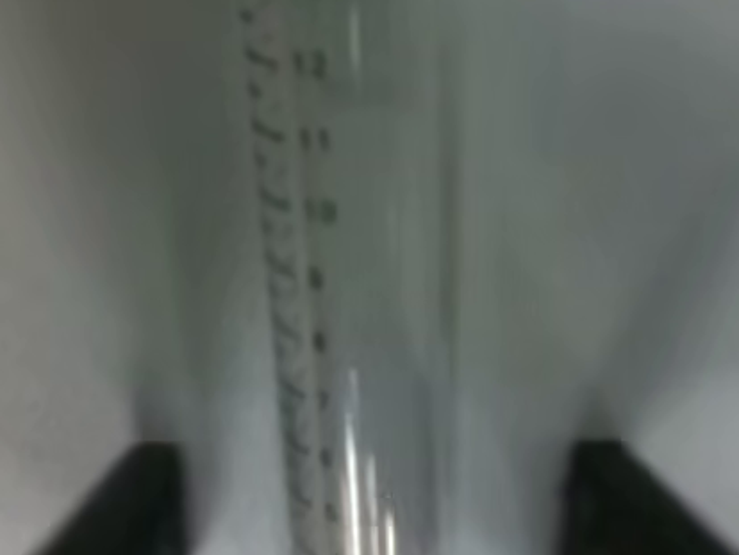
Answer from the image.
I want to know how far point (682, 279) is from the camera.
About 11.4 centimeters from the camera.
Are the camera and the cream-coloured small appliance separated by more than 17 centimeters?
I can't tell, because I don't see any cream-coloured small appliance.
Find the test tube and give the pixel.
(336, 259)
